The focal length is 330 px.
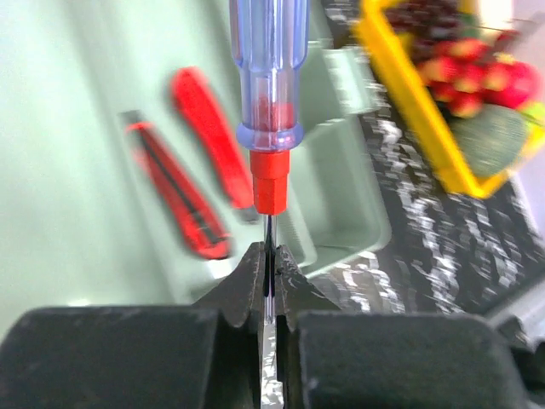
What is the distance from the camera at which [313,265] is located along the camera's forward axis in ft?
1.263

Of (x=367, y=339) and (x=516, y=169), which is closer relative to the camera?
(x=367, y=339)

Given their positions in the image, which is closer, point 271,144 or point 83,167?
point 271,144

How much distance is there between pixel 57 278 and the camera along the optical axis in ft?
0.704

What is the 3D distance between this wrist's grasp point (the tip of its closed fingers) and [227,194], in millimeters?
176

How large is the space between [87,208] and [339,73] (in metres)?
0.336

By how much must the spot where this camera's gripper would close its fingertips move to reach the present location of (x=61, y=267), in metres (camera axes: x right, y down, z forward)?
(-0.138, 0.020, 0.067)

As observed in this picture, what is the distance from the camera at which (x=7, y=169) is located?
0.212 meters

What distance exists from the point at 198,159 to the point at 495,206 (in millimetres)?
600

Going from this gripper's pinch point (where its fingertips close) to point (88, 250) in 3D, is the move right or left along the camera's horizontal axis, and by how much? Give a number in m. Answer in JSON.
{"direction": "left", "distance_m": 0.124}

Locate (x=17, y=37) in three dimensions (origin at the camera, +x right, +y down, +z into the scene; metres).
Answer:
(-0.174, -0.116, 0.223)

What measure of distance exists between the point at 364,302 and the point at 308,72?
0.349 meters

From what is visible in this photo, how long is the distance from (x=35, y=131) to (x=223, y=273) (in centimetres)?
18.6

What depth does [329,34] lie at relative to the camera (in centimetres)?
55.5

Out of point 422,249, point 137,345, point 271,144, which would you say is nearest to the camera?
point 137,345

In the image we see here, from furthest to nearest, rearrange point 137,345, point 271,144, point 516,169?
1. point 516,169
2. point 271,144
3. point 137,345

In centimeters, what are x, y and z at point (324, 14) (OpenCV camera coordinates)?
(8.6, -32.6, 55.7)

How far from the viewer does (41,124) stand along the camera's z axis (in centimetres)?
22.2

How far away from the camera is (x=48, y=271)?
0.700ft

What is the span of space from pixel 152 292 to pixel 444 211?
53.7cm

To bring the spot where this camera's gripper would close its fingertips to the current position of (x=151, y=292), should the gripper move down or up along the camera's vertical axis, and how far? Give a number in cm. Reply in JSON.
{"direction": "down", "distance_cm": 4.1}

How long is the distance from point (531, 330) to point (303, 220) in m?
0.516

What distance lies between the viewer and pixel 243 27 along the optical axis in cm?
8.6

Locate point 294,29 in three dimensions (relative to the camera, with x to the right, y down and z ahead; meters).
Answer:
(0.005, -0.047, 0.086)

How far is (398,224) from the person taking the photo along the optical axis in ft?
1.822

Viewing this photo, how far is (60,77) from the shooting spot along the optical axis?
0.230 metres

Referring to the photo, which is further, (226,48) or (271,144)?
(226,48)
